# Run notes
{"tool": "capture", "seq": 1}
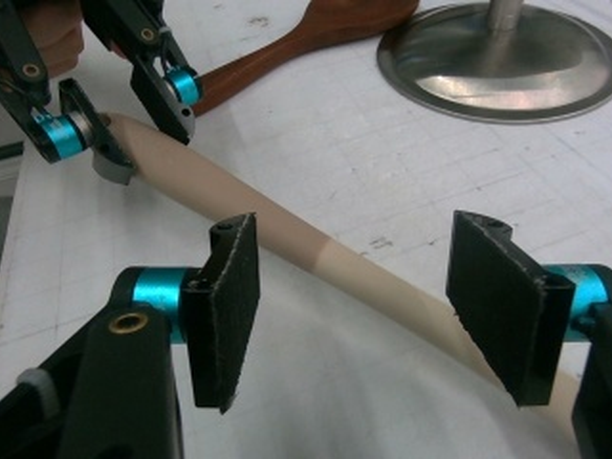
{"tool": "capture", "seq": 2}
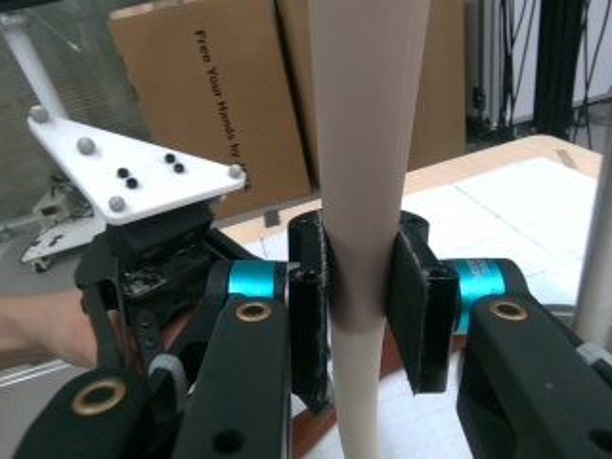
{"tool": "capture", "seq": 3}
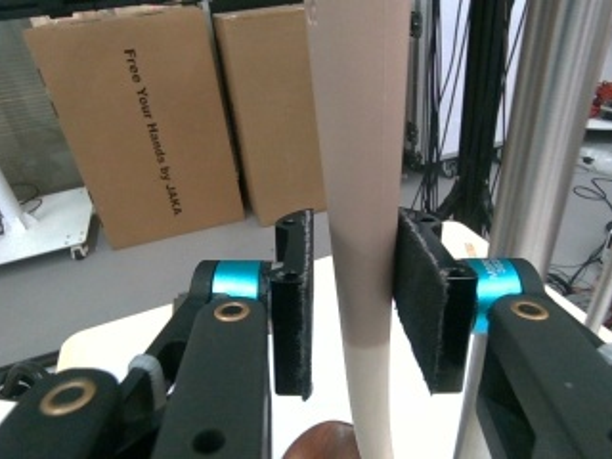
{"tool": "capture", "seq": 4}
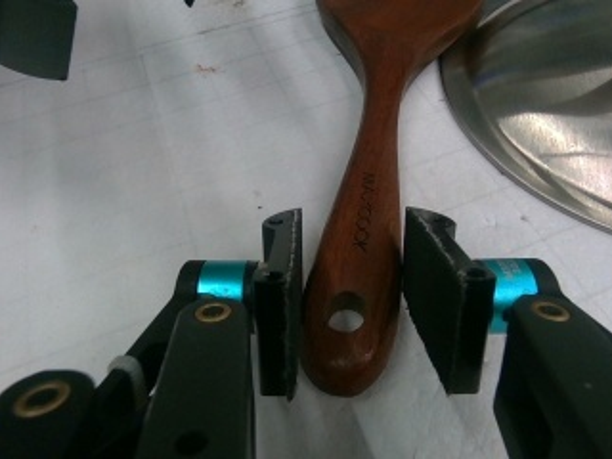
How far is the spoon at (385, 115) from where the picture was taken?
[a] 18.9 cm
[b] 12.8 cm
b
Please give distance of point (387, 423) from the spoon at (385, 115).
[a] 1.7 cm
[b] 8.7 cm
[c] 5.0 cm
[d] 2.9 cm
b
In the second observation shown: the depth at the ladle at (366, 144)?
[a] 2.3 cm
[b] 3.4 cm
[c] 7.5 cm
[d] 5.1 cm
c
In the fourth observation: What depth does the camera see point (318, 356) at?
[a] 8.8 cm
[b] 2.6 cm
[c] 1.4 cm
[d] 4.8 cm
a
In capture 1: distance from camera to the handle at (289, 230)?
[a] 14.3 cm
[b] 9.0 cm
a
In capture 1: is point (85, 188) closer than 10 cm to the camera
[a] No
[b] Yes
a
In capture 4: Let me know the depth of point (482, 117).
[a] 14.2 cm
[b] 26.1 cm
a
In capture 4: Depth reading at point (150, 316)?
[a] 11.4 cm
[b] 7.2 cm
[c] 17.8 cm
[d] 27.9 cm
a
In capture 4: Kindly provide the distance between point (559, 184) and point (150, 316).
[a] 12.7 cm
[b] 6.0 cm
a
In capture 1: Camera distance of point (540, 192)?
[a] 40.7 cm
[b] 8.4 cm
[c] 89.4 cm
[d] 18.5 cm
d
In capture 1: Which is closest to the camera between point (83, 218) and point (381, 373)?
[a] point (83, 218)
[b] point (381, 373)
b
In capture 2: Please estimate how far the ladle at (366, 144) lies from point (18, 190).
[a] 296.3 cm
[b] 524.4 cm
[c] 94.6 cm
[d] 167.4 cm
a
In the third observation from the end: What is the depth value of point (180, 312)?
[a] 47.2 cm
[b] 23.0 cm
b
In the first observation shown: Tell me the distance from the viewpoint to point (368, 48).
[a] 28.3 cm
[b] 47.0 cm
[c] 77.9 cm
a
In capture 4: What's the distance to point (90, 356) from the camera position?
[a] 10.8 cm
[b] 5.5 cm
a
